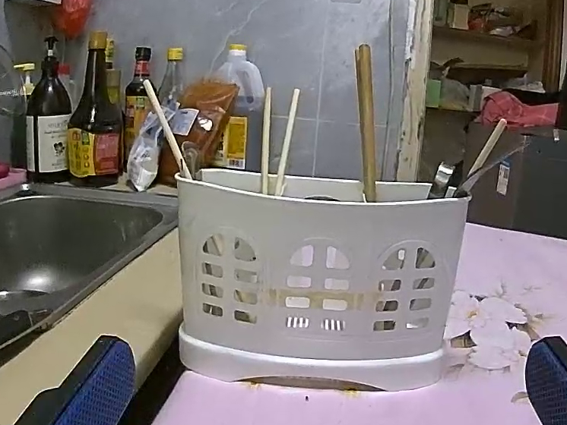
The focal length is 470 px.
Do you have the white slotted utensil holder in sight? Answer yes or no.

Yes.

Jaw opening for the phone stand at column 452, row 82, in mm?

This photo doesn't show any phone stand.

